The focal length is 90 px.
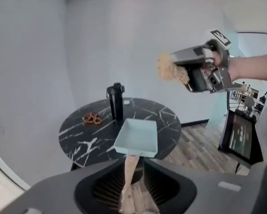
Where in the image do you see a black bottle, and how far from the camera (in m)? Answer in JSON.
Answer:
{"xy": [115, 101], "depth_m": 0.485}

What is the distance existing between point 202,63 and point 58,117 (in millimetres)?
1066

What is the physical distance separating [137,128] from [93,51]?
1.035 meters

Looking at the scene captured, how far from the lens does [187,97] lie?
1.268m

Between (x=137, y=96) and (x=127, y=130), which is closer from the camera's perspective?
(x=127, y=130)

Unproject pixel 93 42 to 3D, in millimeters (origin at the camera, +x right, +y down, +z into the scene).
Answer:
(-463, -777, 860)

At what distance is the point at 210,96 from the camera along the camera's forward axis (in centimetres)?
131.3

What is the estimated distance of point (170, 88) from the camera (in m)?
1.186

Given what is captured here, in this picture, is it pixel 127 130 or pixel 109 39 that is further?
pixel 109 39

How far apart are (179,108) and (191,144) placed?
0.596 metres

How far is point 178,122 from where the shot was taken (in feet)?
1.611

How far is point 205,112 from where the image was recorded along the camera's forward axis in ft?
4.735

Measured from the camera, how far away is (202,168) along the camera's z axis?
713mm

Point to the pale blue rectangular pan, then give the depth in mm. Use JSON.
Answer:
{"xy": [137, 138], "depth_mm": 378}

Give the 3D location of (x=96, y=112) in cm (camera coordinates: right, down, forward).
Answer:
(-28.6, 3.9, 63.0)

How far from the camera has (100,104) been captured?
776 mm

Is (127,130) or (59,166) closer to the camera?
(127,130)

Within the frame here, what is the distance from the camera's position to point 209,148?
0.958 m

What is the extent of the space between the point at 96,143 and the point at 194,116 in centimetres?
172.0

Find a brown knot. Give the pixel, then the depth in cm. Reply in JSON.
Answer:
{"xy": [92, 118], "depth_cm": 53.2}
